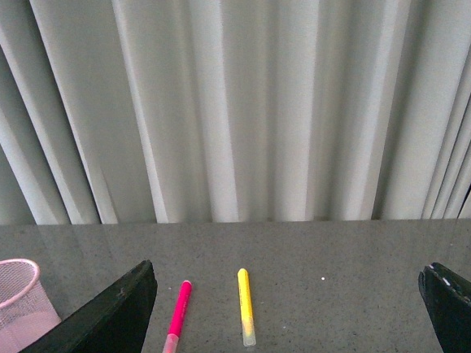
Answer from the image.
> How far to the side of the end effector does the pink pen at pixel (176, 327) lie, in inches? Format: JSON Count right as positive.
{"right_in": -4.5}
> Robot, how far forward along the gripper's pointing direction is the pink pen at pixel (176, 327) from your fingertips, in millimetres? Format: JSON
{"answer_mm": 204}
